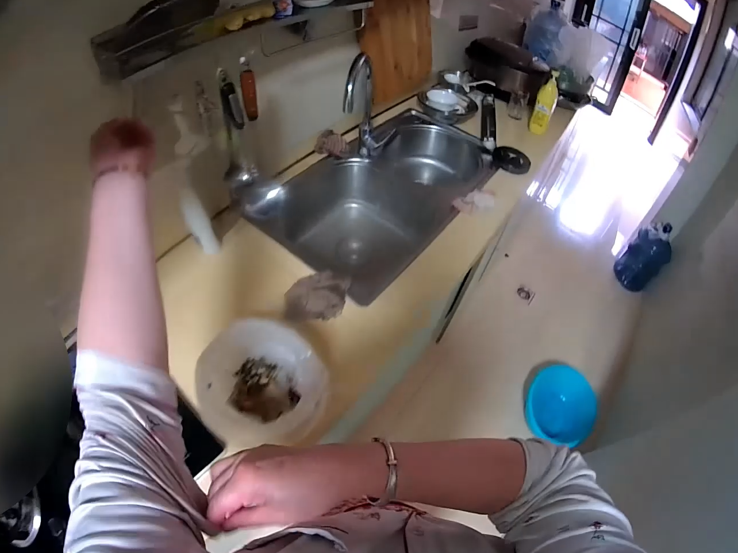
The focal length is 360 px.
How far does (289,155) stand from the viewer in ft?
3.307

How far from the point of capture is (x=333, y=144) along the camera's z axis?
102.3cm

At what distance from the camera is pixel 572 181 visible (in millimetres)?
4277

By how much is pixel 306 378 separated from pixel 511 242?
1751 millimetres

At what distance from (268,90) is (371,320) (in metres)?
0.622

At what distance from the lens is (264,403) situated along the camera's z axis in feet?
1.748

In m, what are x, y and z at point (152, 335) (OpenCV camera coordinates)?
(-0.192, 0.053, 0.270)

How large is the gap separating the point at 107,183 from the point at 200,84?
30.2 centimetres

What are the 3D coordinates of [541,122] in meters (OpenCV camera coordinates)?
(0.646, -0.560, 1.111)

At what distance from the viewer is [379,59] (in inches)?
36.17

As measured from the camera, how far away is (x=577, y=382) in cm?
130.8

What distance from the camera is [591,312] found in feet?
5.221

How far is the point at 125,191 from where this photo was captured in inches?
10.66

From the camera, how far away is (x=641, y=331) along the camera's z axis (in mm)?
1428

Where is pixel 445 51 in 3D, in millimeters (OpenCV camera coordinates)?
(435, -1223, 1622)
